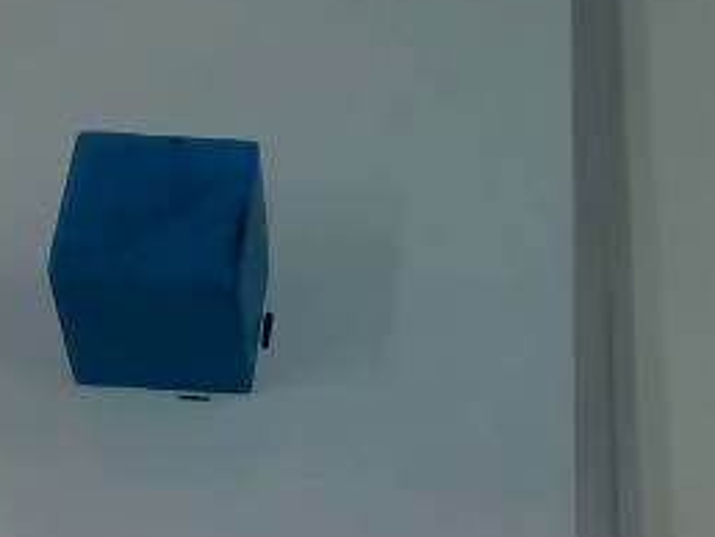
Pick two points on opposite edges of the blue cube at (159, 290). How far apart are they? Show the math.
Real size ≈ 6.9 cm
Edge pixels: (159, 137), (159, 391)
Apparent size = 391 − 137 = 254 px
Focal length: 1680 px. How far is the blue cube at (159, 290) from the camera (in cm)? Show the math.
Distance from the camera = focal length × real size ÷ apparent size = 1680 × 6.9 ÷ 254 = 45.6 cm
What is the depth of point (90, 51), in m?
0.550
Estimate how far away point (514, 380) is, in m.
0.466
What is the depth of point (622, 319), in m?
0.480
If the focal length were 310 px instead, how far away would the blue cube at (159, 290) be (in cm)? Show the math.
Distance from the camera = focal length × real size ÷ apparent size = 310 × 6.9 ÷ 254 = 8.4 cm
